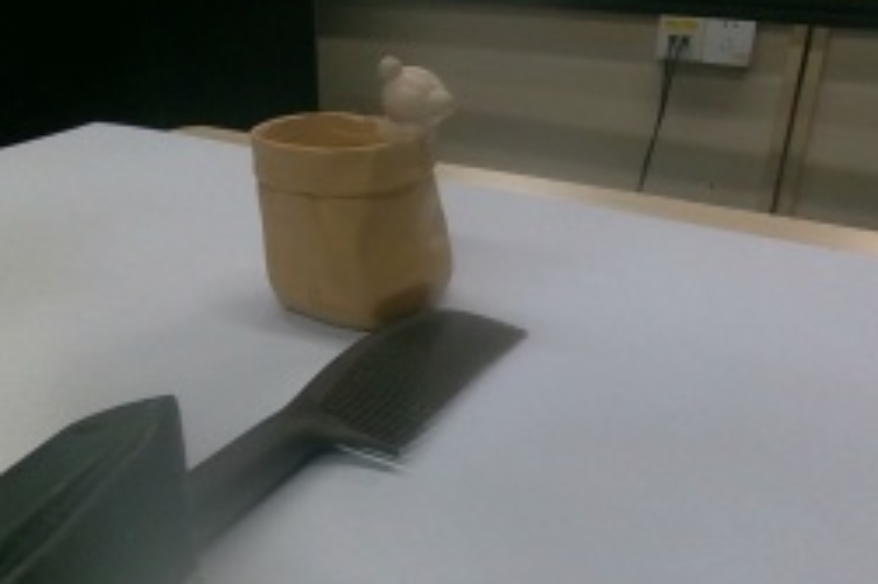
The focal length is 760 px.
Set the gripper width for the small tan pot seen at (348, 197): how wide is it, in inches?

3.0 in

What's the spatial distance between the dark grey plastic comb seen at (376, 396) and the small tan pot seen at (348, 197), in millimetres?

84 mm

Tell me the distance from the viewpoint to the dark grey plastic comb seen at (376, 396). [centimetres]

27.2 cm

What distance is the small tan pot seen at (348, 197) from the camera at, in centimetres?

30.1 cm

